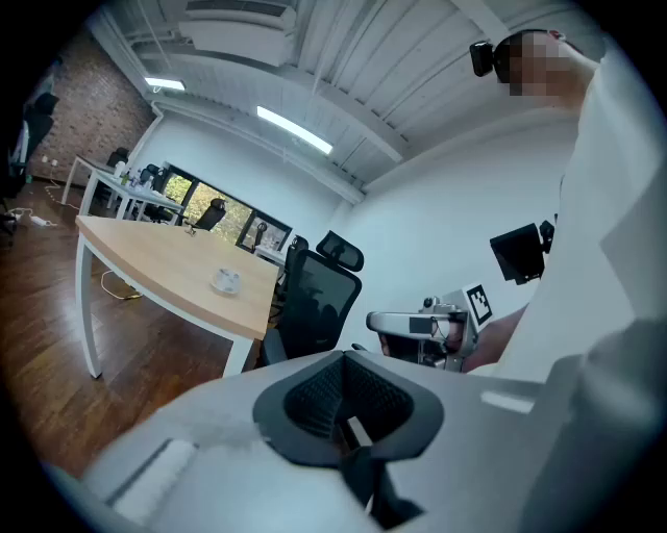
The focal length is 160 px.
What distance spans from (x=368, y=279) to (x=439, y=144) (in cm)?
163.6

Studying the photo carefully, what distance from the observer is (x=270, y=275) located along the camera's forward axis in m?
0.973

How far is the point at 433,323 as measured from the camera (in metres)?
0.165

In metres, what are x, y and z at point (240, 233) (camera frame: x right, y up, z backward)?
(-1.900, 0.727, -2.800)

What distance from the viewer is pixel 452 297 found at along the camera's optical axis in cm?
19.0

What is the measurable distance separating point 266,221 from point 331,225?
1.308 m

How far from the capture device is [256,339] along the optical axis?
1.273 feet

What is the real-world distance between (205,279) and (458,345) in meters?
0.664

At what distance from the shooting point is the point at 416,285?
3.543 feet

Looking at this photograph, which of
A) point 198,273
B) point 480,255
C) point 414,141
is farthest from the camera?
point 414,141

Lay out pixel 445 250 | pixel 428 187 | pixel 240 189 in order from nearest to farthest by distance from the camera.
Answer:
pixel 445 250 < pixel 428 187 < pixel 240 189

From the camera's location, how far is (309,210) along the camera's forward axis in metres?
3.012

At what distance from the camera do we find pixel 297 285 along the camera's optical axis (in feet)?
2.740

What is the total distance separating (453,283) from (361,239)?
4.545ft

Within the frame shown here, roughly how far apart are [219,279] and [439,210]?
1511 millimetres

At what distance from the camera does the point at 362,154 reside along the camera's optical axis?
2.231m

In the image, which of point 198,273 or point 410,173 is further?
point 410,173

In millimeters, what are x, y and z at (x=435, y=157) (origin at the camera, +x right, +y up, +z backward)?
(1097, 1254, -1359)

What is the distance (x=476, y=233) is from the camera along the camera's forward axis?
0.803 meters

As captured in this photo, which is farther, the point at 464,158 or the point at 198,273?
the point at 464,158

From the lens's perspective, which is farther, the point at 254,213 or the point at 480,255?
the point at 254,213

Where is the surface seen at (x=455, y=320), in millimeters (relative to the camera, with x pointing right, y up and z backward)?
(155, -65, -171)

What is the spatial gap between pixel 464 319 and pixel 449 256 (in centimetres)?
98.7
